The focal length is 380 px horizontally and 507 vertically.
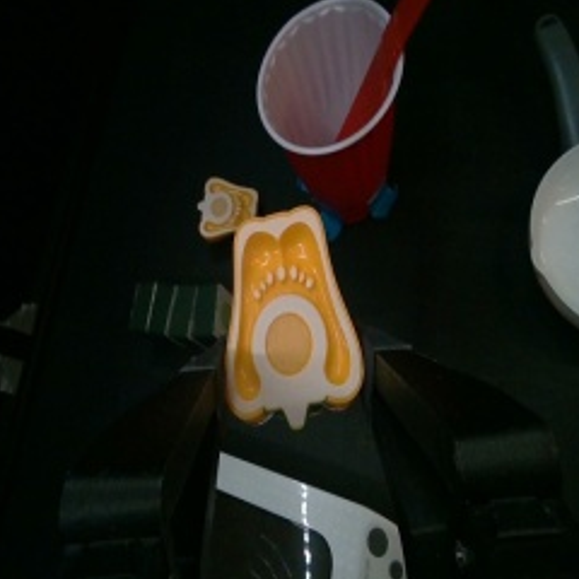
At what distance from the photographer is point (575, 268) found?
0.767 ft

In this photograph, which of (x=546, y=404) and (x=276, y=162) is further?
(x=276, y=162)

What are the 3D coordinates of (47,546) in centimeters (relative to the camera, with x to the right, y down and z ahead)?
(-20.3, 16.1, 31.0)

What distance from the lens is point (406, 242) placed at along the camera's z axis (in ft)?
0.94

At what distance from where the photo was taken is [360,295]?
288 mm

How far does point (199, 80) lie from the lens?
382 millimetres

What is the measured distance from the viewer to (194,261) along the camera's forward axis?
33.0 cm

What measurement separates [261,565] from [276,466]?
51 mm

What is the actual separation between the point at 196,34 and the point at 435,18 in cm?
23.8

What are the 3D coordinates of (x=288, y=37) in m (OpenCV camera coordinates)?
(-0.001, -0.118, 0.234)

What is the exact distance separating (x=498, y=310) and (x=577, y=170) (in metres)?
0.08

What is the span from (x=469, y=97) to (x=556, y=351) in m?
0.16

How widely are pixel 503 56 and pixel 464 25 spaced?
4.0 cm

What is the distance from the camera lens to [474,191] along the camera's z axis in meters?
0.28

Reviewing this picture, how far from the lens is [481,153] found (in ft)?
0.94

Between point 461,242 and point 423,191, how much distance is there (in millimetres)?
42

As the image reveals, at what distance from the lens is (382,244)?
0.29m

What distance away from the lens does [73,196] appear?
399 mm

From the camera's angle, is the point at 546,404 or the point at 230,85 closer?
the point at 546,404

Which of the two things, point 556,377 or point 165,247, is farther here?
point 165,247

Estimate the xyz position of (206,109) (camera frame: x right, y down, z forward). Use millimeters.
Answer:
(-82, -132, 369)
